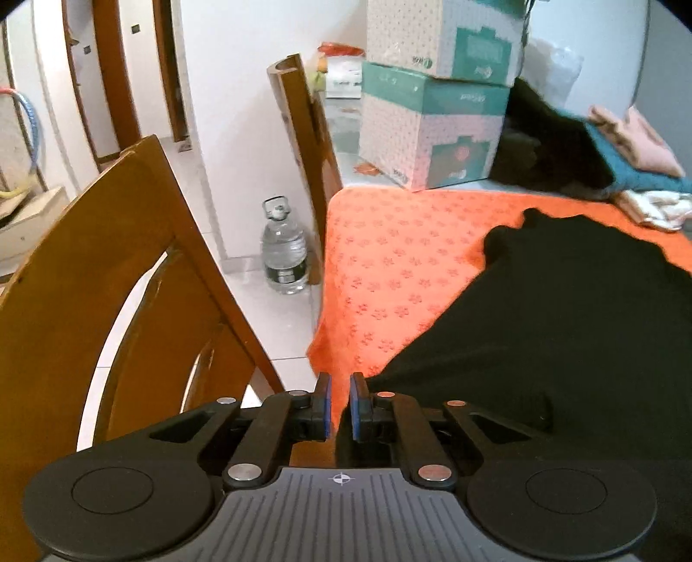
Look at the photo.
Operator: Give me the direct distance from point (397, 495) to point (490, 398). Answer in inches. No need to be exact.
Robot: 6 inches.
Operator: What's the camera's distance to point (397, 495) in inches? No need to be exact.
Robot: 2 inches.
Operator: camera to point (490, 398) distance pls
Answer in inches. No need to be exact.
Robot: 7 inches.
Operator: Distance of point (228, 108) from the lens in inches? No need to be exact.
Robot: 34 inches.
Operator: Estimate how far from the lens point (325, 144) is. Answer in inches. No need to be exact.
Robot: 21 inches.
